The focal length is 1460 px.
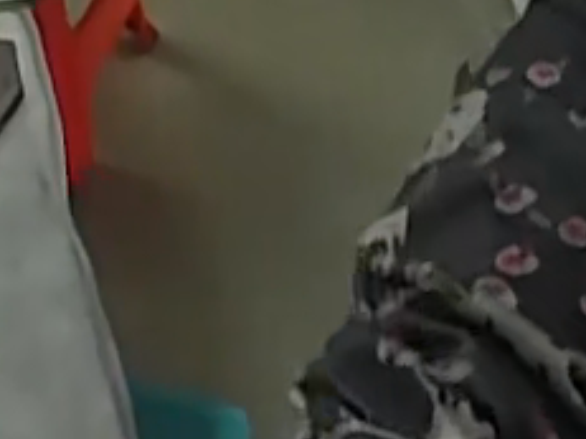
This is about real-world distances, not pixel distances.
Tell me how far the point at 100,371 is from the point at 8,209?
85 mm

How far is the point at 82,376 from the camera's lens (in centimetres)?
42.0

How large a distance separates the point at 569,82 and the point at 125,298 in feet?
4.89

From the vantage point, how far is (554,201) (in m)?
0.29

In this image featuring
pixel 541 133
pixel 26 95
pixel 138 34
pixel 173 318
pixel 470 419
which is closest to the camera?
pixel 470 419

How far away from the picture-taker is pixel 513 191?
29.4 centimetres

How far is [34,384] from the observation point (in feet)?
1.37

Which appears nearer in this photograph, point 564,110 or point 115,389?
point 564,110

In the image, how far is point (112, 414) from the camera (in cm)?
41.4

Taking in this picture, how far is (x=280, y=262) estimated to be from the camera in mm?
1846

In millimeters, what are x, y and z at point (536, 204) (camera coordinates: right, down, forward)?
(49, -3, 291)

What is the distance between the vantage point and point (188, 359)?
1798 mm

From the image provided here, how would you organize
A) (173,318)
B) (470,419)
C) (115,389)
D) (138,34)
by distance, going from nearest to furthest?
(470,419) < (115,389) < (173,318) < (138,34)

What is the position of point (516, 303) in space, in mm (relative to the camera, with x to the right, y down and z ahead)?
(43, 16, 280)

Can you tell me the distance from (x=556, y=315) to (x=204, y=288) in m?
1.53

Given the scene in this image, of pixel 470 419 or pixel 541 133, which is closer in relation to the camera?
pixel 470 419

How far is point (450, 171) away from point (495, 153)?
0.01 m

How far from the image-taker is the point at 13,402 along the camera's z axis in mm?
412

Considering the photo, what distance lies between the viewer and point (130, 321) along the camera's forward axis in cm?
177.5

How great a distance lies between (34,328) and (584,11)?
0.20 m

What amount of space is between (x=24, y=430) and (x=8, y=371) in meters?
0.02

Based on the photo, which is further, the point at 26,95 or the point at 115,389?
the point at 26,95

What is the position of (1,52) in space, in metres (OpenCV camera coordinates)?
(-0.104, -0.060, 0.522)
